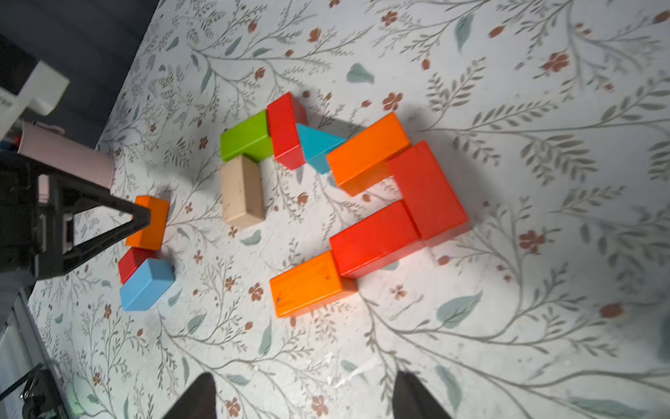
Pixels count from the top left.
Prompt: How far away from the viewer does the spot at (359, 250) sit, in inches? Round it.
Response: 8 inches

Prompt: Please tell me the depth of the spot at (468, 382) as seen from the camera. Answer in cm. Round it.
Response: 19 centimeters

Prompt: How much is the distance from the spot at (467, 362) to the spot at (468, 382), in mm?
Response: 11 millimeters

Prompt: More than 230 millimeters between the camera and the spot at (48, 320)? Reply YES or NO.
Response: YES

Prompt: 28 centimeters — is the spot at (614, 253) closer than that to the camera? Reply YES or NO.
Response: YES

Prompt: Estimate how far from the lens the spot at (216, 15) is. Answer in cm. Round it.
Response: 42 centimeters

